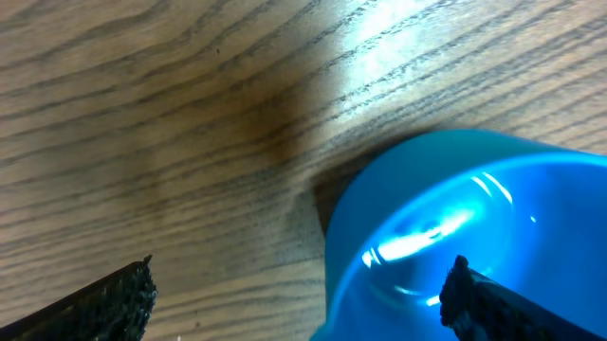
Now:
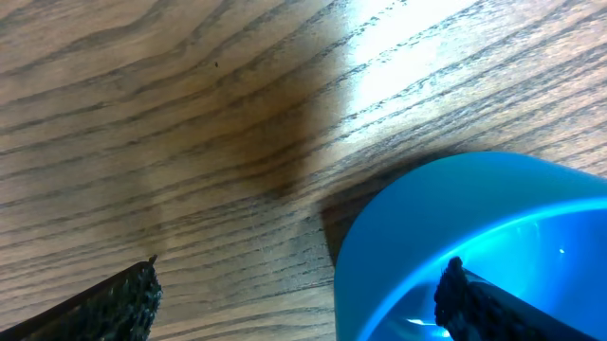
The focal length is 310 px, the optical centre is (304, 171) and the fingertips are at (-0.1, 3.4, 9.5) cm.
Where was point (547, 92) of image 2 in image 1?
[518, 76]
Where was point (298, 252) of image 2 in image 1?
[293, 226]
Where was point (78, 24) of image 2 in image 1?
[94, 14]
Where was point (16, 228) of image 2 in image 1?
[33, 204]
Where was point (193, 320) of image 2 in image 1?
[196, 291]
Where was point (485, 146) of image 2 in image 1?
[462, 126]
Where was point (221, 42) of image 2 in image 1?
[222, 30]
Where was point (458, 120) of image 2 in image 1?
[438, 102]
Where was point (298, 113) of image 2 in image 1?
[291, 95]
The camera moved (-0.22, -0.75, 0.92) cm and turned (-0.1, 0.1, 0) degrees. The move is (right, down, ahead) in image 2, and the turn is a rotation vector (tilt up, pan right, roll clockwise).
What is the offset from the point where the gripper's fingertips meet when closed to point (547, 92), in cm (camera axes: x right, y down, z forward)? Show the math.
Match in image 1: (518, 76)
Lens distortion: small
Without the rotation = (518, 76) rotated by (0.1, -0.1, 0) degrees = (517, 76)
Disparity in x = 517 - 547 = -30 px
Pixels from centre = 517 - 304 = 213 px
Depth = (focal length * move right - pixels from centre * move ahead) / disparity = (310 * (-0.22) - 213 * 0.92) / (-30) = (-68.2 - 195.96) / (-30) = -264.16 / (-30) = 8.8 cm
Right of the camera = (x - centre x) * depth / focal length = (547 - 304) * 8.8 / 310 = 6.9 cm
Down from the camera = (y - centre y) * depth / focal length = (92 - 171) * 8.8 / 310 = -2.2 cm
Offset = (right, down, depth) - fingertips = (6.9, -2.2, 8.8) - (-0.1, 3.4, 9.5) = (7.0, -5.6, -0.7) cm
Between the fingers? no
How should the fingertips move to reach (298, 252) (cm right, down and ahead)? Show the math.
Match in image 1: (293, 226)
Lens distortion: small
Without the rotation = (293, 226) rotated by (0.1, -0.1, 0) degrees = (292, 225)
Disparity in y = 225 - 252 = -27 px
Pixels from centre = 225 - 171 = 54 px
Depth = (focal length * move down - pixels from centre * move ahead) / disparity = (310 * (-0.75) - 54 * 0.92) / (-27) = (-232.5 - 49.68) / (-27) = -282.18 / (-27) = 10.5 cm
Right of the camera = (x - centre x) * depth / focal length = (298 - 304) * 10.5 / 310 = -0.2 cm
Down from the camera = (y - centre y) * depth / focal length = (252 - 171) * 10.5 / 310 = 2.7 cm
Offset = (right, down, depth) - fingertips = (-0.2, 2.7, 10.5) - (-0.1, 3.4, 9.5) = (-0.1, -0.7, 1.0) cm
Between the fingers? maybe
